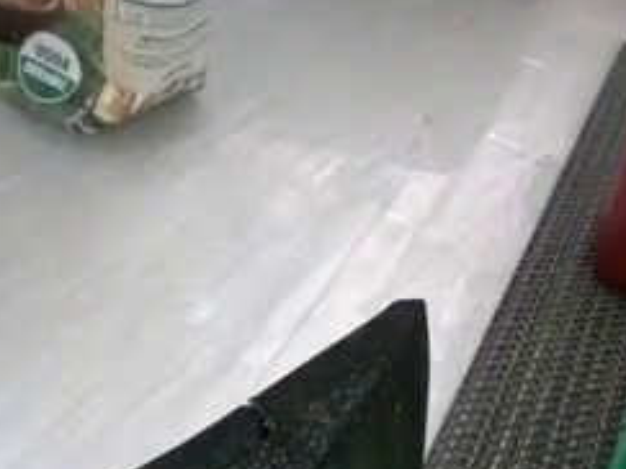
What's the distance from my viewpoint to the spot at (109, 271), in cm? 28.4 cm
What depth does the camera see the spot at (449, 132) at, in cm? 37.1 cm
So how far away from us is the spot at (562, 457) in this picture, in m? 0.257 m
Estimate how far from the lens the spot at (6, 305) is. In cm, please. 27.0 cm
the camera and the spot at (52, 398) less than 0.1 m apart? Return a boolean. false
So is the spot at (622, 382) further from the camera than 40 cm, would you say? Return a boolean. false
